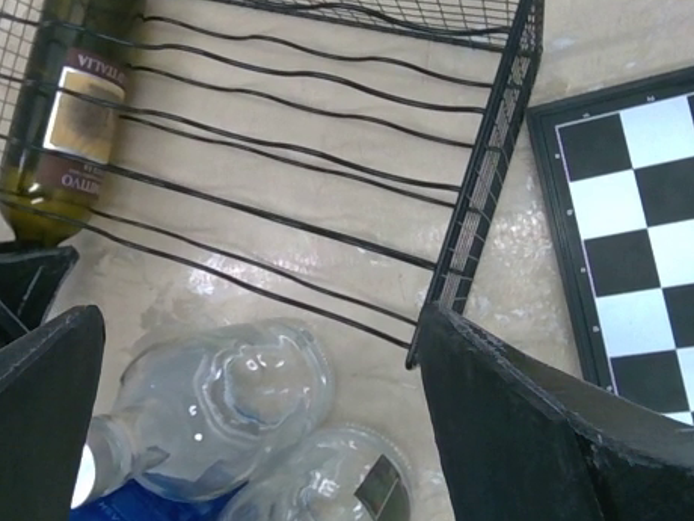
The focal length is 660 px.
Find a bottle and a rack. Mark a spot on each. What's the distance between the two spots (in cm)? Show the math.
Bottle: at (92, 5), depth ≈ 47.5 cm
Rack: at (350, 41), depth ≈ 47.4 cm
Offset across the image ≈ 18.9 cm
Depth offset = 47.5 - 47.4 = 0.1 cm
Straight-line distance = sqrt(offset across the image^2 + depth offset^2) = sqrt(18.9^2 + 0.1^2) = 18.9 cm
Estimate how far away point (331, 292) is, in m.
0.472
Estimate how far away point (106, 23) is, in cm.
48.1
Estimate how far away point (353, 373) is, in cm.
46.4
